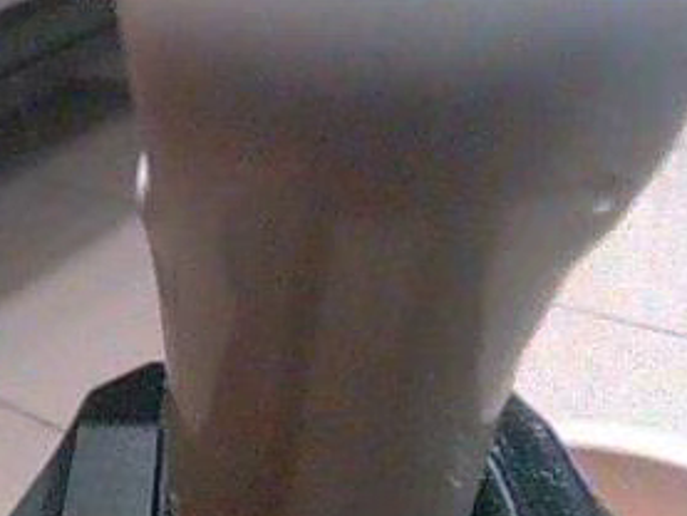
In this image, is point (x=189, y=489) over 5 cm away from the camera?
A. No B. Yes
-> B
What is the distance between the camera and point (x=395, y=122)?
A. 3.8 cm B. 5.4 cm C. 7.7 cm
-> B
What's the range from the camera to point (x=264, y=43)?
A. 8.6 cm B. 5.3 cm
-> B
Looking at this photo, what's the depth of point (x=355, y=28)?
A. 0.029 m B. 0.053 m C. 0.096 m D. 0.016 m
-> B
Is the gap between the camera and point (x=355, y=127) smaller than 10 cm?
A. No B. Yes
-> B
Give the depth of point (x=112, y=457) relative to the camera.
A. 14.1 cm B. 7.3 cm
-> B
